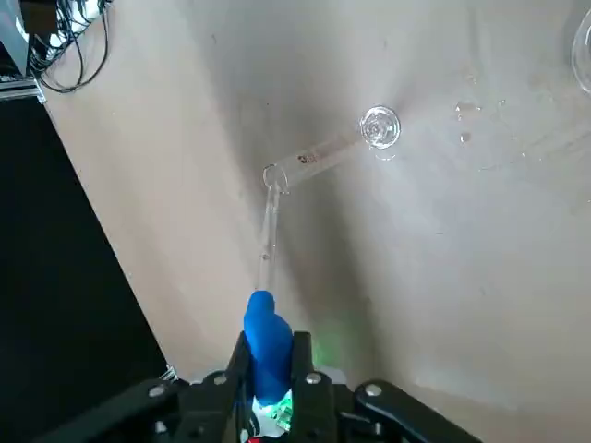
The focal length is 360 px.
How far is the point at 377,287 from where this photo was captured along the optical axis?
64.1cm

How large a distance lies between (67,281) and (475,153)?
1.323 m

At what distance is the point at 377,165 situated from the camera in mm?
543

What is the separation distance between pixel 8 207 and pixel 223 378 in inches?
52.59

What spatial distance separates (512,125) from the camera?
416 mm

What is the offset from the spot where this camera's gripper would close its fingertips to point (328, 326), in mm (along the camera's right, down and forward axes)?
(76, 167, 611)

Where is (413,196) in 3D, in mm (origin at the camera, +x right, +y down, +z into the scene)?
(172, -40, 528)

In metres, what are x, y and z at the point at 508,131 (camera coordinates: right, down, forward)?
(0.251, -0.109, 0.422)

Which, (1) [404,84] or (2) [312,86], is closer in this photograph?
(1) [404,84]

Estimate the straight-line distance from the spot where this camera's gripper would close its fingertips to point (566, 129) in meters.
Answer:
0.413

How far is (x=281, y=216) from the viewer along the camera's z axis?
2.344ft

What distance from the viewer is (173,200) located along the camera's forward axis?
0.937 meters

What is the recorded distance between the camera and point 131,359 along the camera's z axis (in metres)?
1.408

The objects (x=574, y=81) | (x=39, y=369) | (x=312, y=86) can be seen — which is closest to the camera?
(x=574, y=81)

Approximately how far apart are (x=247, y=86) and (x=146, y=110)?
0.342 meters

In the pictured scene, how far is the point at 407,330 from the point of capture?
640 mm

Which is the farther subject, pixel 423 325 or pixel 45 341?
pixel 45 341

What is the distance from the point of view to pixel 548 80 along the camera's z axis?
38.0 centimetres

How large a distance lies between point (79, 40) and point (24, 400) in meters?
1.115

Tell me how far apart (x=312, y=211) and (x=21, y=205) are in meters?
1.026

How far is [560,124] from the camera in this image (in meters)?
0.389

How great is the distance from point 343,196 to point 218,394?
52.1 centimetres

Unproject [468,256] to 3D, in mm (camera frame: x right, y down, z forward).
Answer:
(249, 48, 515)

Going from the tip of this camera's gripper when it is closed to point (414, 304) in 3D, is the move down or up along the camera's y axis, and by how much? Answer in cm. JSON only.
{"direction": "down", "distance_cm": 8.4}

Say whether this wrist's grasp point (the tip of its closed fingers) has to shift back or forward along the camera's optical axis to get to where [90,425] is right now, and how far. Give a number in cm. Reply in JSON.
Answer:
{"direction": "back", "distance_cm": 6.8}

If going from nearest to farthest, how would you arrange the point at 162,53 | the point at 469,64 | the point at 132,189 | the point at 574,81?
the point at 574,81, the point at 469,64, the point at 162,53, the point at 132,189

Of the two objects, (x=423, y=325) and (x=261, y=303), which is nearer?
(x=261, y=303)
